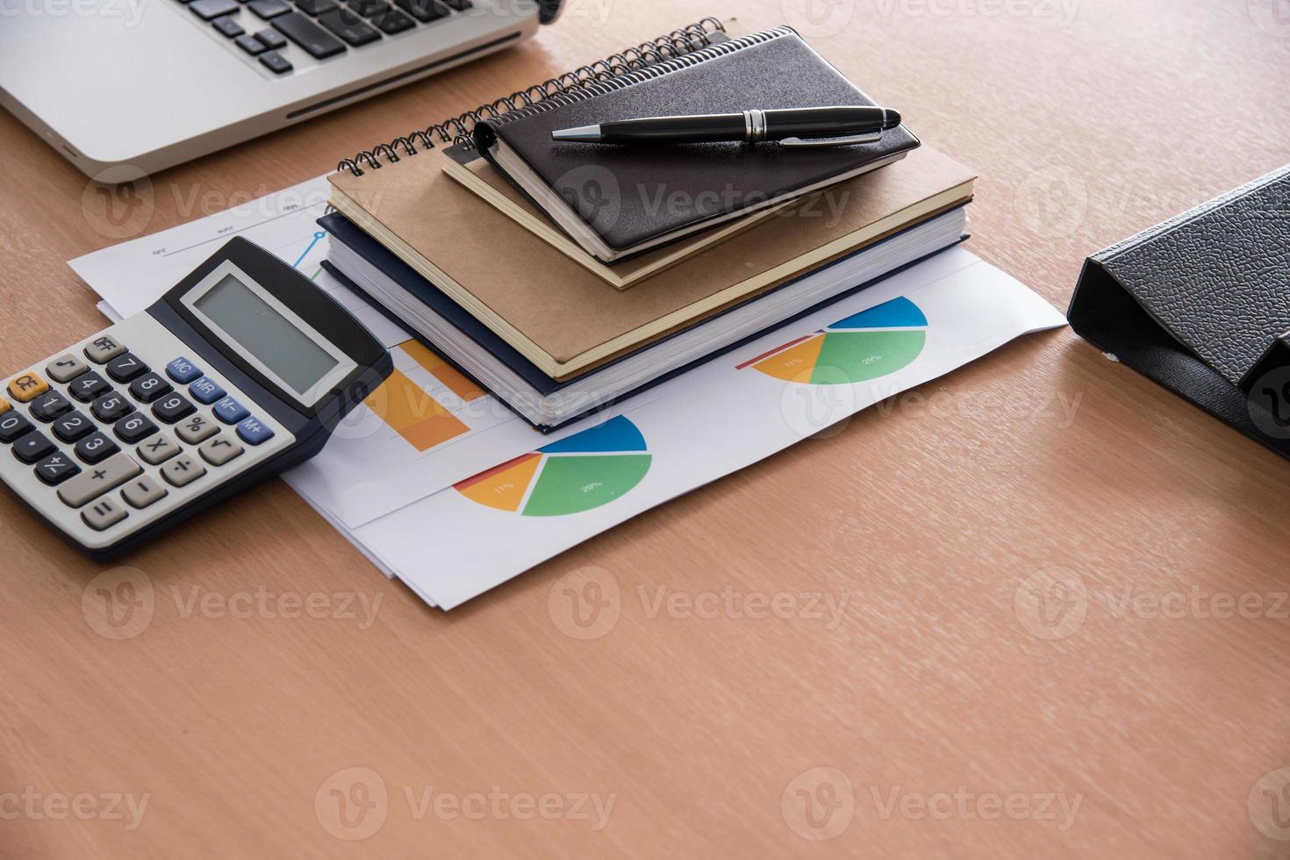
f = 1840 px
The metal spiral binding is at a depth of 0.778 meters.
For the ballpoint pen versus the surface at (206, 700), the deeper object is the ballpoint pen.
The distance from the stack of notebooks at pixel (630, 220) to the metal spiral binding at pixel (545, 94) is 0.133 meters.
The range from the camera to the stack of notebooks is 0.668 meters.
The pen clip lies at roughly 0.709 meters from the camera.
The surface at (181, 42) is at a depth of 0.809 meters.
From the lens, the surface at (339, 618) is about 0.617 meters away.
